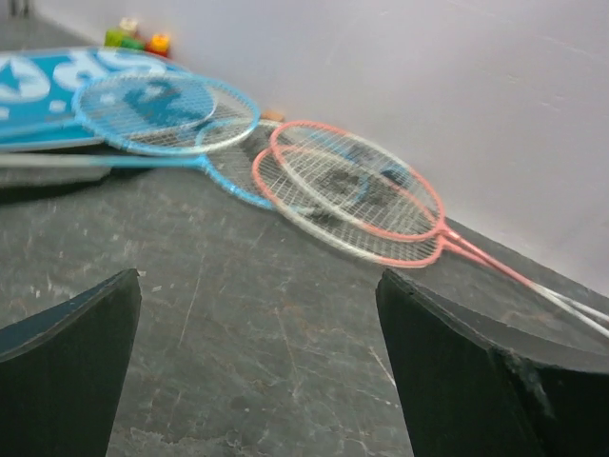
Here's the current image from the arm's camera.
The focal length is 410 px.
Looking down the gripper's axis, the fingertips are behind the pink racket at pixel (333, 157) by 33 cm.
With respect to the gripper tips, the lateral displacement of the pink racket at pixel (333, 157) is 9 cm to the right.
